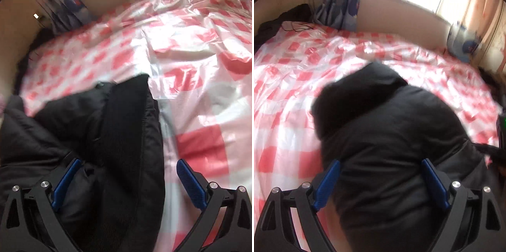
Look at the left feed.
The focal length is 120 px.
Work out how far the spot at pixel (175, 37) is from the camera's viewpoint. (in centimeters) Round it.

20

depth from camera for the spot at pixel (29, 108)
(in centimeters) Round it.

48

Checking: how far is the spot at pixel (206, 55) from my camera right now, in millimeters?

136

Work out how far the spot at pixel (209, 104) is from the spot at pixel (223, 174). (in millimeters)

77

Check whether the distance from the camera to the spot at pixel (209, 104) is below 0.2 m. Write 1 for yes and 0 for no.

1

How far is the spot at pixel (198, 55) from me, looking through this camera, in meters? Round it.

0.14

